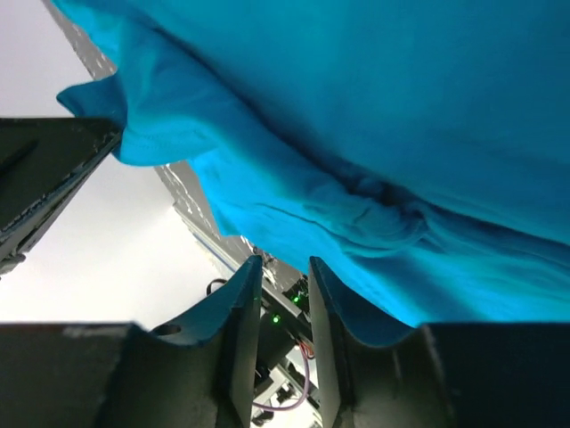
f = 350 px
Prompt: distance from camera to the point at column 430, row 269? Answer in a sentence.
Response: The camera's distance to the point at column 430, row 269 comes out to 0.134 metres.

Prompt: Check whether the distance from the camera to the point at column 19, row 242 exceeds 0.09 metres. (Y/N)
Response: Y.

Prompt: Please determine how far apart the point at column 249, row 152 and the point at column 430, row 269 are. Answer in a sentence.
Response: The vector from the point at column 249, row 152 to the point at column 430, row 269 has a length of 0.084 metres.

Prompt: Which is further into the scene, the point at column 304, row 316 or the point at column 435, row 267? Answer in a sentence.
Response: Of the point at column 304, row 316 and the point at column 435, row 267, the one with the larger depth is the point at column 304, row 316.

Prompt: how far the point at column 304, row 316 from the point at column 519, row 106
Answer in a sentence.
Response: The distance separating the point at column 304, row 316 and the point at column 519, row 106 is roughly 0.402 metres.

Prompt: closer one? the point at column 519, row 106 / the point at column 249, row 152
Answer in a sentence.
Response: Between the point at column 519, row 106 and the point at column 249, row 152, the one that comes first in depth is the point at column 519, row 106.

Prompt: What's the distance to the point at column 288, row 129 from the camera position? Answer in a sentence.
Response: From the viewpoint of this photo, the point at column 288, row 129 is 0.140 metres away.

